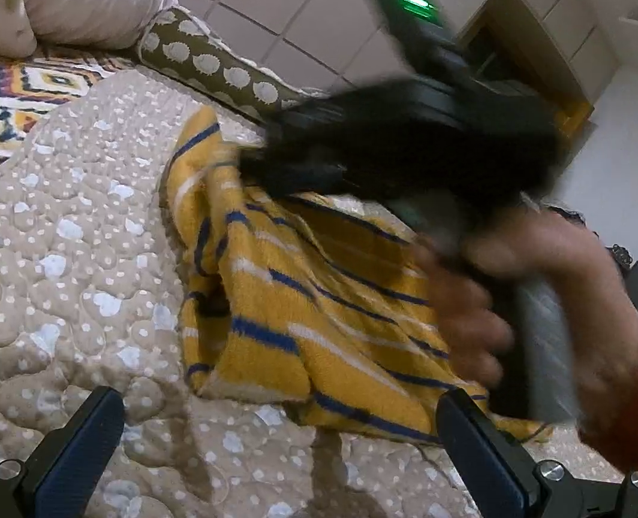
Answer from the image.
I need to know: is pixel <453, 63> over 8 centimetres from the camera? Yes.
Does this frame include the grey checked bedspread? No.
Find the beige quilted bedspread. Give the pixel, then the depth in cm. <57, 264>, 12.4 centimetres
